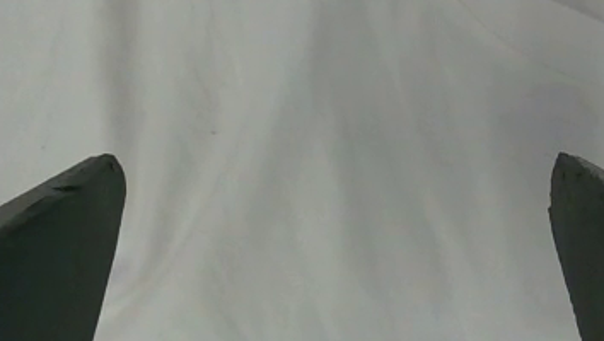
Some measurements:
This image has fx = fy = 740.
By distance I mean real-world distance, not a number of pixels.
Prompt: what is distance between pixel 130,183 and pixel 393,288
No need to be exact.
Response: Somewhere around 9 centimetres.

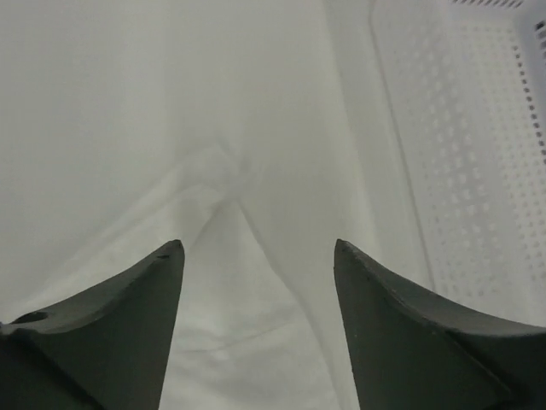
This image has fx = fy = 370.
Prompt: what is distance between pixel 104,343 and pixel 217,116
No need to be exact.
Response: Somewhere around 21 centimetres.

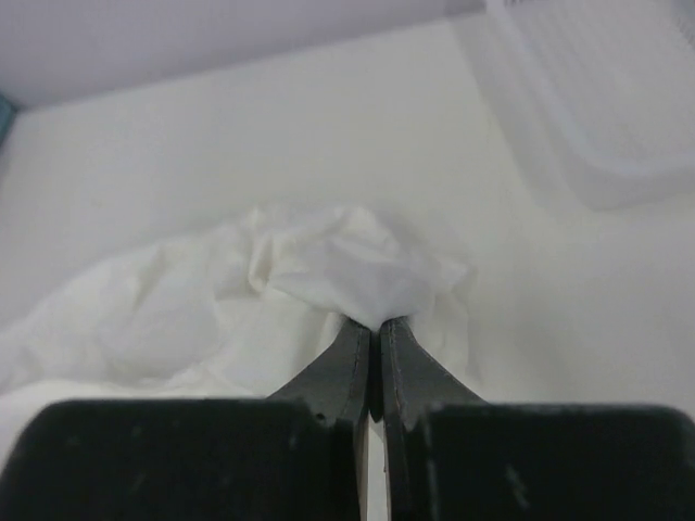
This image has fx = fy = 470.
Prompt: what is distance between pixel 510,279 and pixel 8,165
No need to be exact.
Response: Somewhere around 60 centimetres.

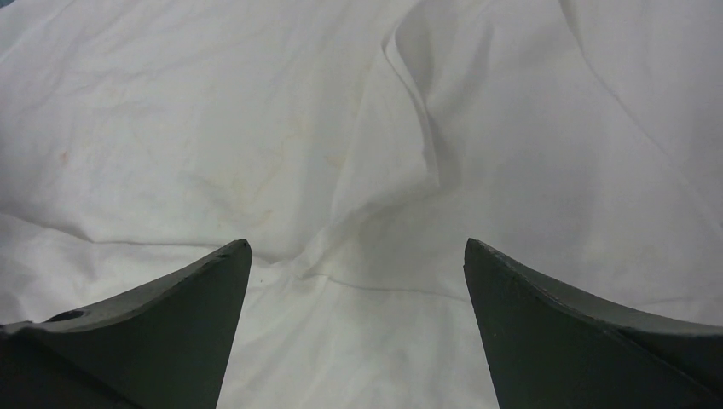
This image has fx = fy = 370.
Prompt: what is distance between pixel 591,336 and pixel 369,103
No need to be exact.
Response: Somewhere around 17 centimetres.

